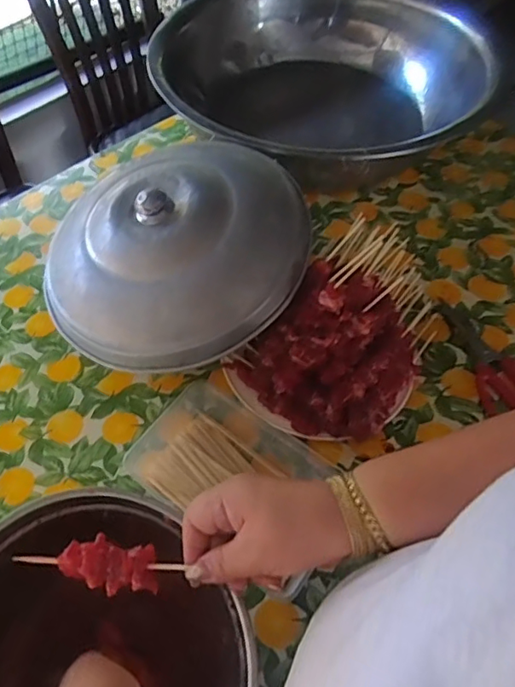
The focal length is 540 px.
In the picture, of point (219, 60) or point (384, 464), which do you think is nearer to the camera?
point (384, 464)

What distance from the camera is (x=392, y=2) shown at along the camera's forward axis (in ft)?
3.82

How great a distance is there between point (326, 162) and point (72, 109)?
1.01 metres

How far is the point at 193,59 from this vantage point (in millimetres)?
1027

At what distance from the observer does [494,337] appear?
845 mm

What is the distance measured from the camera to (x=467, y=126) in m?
0.93

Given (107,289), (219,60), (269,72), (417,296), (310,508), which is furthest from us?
(269,72)

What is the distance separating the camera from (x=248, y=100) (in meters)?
1.17

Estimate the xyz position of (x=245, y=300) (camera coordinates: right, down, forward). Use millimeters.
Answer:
(-18, -53, 647)

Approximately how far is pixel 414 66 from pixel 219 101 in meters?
0.39

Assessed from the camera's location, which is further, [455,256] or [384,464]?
[455,256]

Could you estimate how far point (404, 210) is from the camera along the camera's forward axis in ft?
3.24

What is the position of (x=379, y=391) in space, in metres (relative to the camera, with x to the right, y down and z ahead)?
(0.144, 0.057, 0.718)

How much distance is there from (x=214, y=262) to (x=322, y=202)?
1.350 ft

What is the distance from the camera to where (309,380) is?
26.74 inches

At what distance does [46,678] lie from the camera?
0.53 metres

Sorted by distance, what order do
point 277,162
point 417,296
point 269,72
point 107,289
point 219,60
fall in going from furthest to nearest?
point 269,72 > point 219,60 > point 417,296 > point 277,162 > point 107,289

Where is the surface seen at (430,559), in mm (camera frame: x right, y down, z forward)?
(82, 106, 298)

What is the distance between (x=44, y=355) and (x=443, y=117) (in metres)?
0.89

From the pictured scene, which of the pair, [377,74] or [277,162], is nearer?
[277,162]

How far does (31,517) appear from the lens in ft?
1.65

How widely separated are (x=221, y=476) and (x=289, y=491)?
10.88 inches

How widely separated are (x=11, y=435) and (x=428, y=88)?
100.0 centimetres
